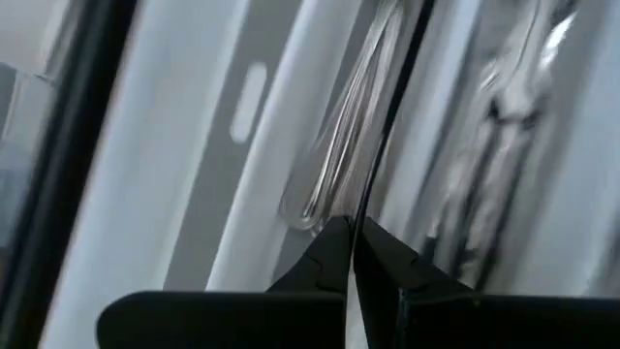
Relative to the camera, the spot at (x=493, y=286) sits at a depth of 4.8 inches.
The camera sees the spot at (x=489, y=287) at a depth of 4.8 inches.
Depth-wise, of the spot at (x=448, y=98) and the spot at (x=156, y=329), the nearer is the spot at (x=156, y=329).
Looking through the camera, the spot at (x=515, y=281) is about 4.8 inches away.
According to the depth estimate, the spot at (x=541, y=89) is 4.8 inches from the camera.
